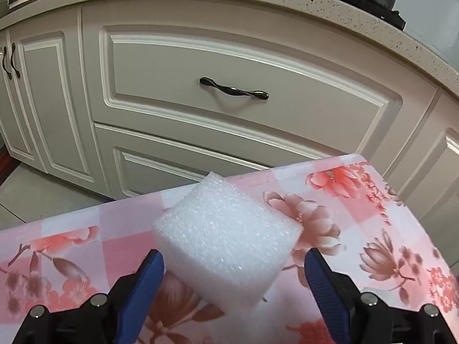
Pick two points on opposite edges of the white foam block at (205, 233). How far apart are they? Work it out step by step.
Real size ≈ 6.3 cm
Endpoints: (167, 210), (277, 276)
Size in the image = √((277 − 167)² + (276 − 210)²) = 128 px
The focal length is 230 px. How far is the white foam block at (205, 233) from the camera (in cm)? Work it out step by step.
Distance from the camera = focal length × real size / size in the image = 230 × 6.3 / 128 = 11.3 cm
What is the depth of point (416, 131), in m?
0.352
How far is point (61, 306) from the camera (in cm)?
11.6
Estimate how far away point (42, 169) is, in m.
0.774
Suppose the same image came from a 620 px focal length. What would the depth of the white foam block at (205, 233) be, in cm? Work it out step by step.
Distance from the camera = focal length × real size / size in the image = 620 × 6.3 / 128 = 30.5 cm
